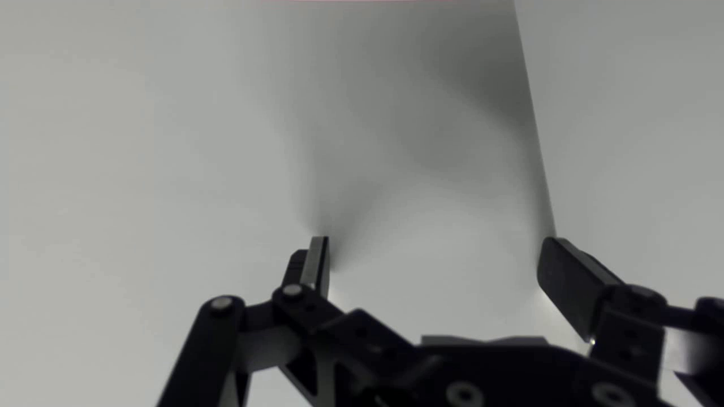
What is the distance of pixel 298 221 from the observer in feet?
0.66
